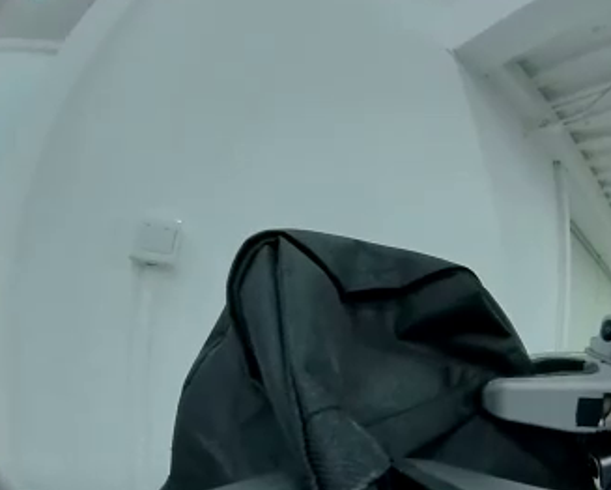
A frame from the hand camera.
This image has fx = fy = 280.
How far back from the lens is the spot at pixel (238,236)?
a. 64.6 cm b. 35.4 cm
Answer:
a. 64.6 cm
How far is the spot at pixel (568,152) from me, looking through this camera?
a. 385.3 cm b. 151.6 cm c. 241.7 cm
Answer:
b. 151.6 cm
How far is the spot at pixel (539,343) from where the picture was taken?
a. 235.5 cm b. 110.1 cm c. 161.0 cm
Answer:
b. 110.1 cm
Compute the depth of the spot at pixel (120,272) in camera coordinates.
a. 80.3 cm b. 53.4 cm
Answer:
b. 53.4 cm
The spot at pixel (159,404) is less than 24 cm from camera, true?
a. Yes b. No
Answer:
b. No
From where the camera stands, is the spot at pixel (191,320) or the spot at pixel (494,268) closer?
a. the spot at pixel (494,268) b. the spot at pixel (191,320)
Answer:
b. the spot at pixel (191,320)
